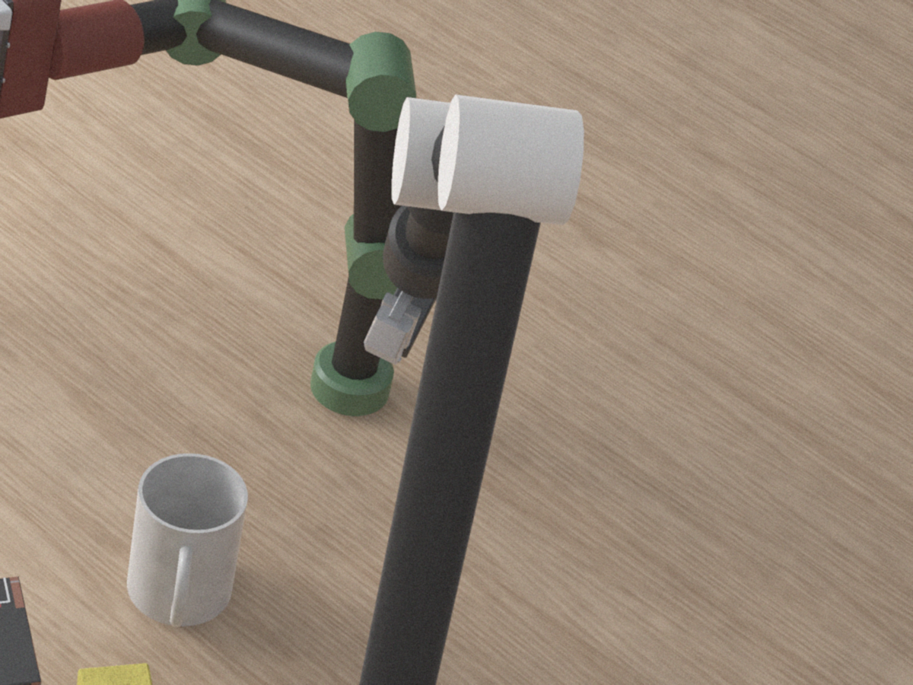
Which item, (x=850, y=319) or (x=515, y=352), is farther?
(x=850, y=319)

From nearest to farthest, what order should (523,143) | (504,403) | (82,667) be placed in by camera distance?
(523,143)
(82,667)
(504,403)

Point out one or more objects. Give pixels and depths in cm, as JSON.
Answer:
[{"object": "mug", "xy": [180, 558], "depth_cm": 163.8}]

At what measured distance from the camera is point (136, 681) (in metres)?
1.63

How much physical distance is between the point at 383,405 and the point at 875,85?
2.948 ft

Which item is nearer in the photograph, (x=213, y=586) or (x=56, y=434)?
(x=213, y=586)

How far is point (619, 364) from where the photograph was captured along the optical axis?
2057 millimetres

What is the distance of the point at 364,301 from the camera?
185.7cm

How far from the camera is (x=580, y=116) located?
1245mm

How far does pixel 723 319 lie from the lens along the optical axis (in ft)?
7.02

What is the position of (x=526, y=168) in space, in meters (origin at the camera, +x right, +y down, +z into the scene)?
(0.041, -0.102, 1.224)

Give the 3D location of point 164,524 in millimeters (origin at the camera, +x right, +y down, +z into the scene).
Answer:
(-229, 143, 1639)

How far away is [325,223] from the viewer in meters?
2.14

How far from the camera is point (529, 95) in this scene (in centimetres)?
237.6

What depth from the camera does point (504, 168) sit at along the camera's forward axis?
1.22 meters

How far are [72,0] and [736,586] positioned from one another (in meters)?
1.03

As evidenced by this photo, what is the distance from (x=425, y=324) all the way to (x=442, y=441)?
717 mm

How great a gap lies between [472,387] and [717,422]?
75.0cm
